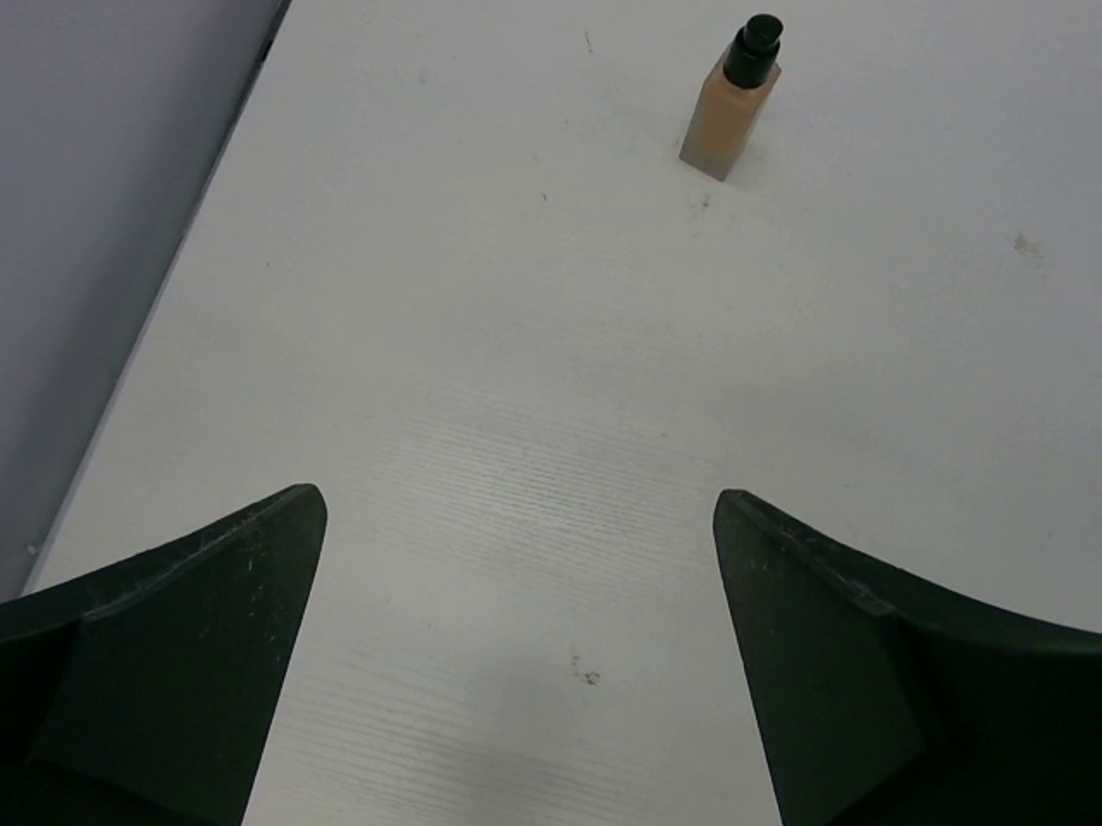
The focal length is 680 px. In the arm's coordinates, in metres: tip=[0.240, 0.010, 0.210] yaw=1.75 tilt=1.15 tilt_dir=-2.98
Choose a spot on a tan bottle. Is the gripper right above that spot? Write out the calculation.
Tan bottle: pixel (736, 90)
Where the gripper would land: (523, 561)
Offset right in the image ≈ 0.104 m
Offset up in the image ≈ 0.229 m
Image right, in the arm's axes = (cos(yaw), sin(yaw)) = (cos(1.75), sin(1.75)) = (-0.178, 0.984)
Image up, in the arm's axes = (-sin(yaw), cos(yaw)) = (-0.984, -0.178)
Move = offset right × image right + offset up × image up = 0.104 × (-0.178, 0.984) + 0.229 × (-0.984, -0.178) = (-0.244, 0.062) m
Target = tip + move = (0.240, 0.010) + (-0.244, 0.062) = (-0.004, 0.072) m
Distance to move = √((-0.244)² + 0.062²) = 0.252 m
Lined up (within 0.02 m)? 0.252 ≥ 0.02, so no
